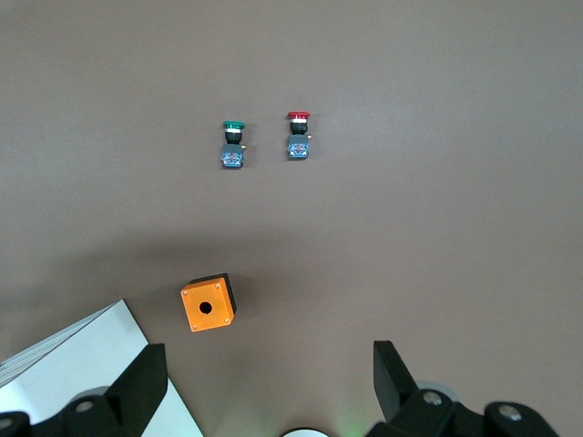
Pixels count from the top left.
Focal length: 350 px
> Estimate the camera's range to the spot at pixel (x=35, y=54).
61.7 cm
> Guess how far the spot at pixel (x=77, y=355) is from the lens.
50.7 cm
> what is distance of the spot at pixel (x=477, y=303) to the camera
66.3 cm
> Where along the depth axis is the spot at pixel (x=322, y=63), counting from the camera?
60.7 cm
> Kindly provide the distance between the spot at pixel (x=392, y=321) and the spot at pixel (x=477, y=303).
16.5 cm
> Give me the range from the camera to the spot at pixel (x=322, y=228).
65.0 cm
> Distance of the spot at pixel (x=322, y=63) relative to the spot at pixel (x=480, y=155)?
32.2 cm
> how far away is the spot at pixel (x=480, y=155) from the camera in this shot
62.2 cm
